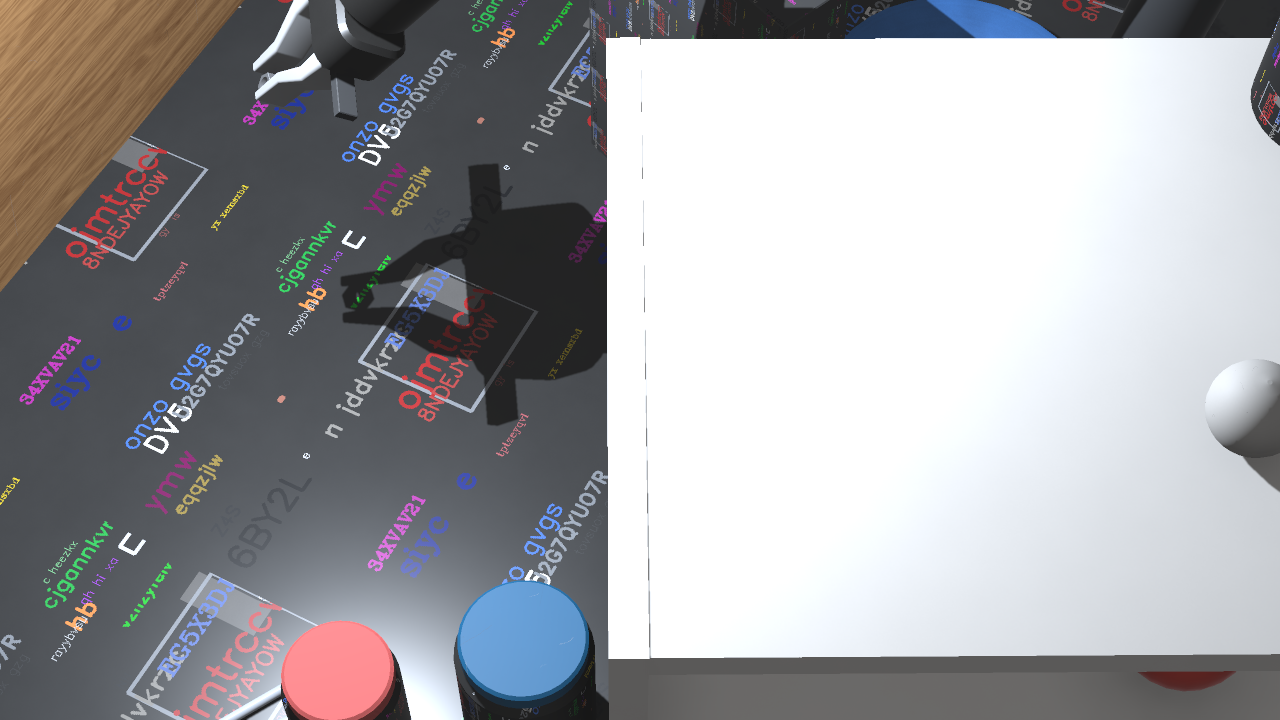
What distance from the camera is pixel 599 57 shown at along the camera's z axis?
55.75 inches

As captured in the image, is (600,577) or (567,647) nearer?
(567,647)

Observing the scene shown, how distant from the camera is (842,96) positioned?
91.0 cm

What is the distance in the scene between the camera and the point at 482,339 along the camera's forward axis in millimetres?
1414

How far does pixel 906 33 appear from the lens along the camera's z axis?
61.38 inches

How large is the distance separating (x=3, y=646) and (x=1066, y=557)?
773mm

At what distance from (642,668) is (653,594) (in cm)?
2.9

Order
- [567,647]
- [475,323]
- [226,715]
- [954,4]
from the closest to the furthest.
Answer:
[567,647]
[226,715]
[475,323]
[954,4]

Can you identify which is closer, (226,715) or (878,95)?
(878,95)

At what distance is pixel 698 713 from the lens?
911 millimetres

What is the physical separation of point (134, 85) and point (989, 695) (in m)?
0.87

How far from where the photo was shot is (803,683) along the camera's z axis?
0.92m

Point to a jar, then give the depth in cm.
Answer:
[525,656], 115.2 cm

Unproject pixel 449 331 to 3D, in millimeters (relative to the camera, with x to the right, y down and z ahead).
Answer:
(-137, -20, 1417)

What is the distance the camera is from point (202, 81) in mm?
1542

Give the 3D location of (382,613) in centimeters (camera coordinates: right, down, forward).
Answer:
(-16.9, 16.6, 129.6)

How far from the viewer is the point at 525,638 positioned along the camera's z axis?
1.16 meters

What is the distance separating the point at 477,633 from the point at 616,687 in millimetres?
392
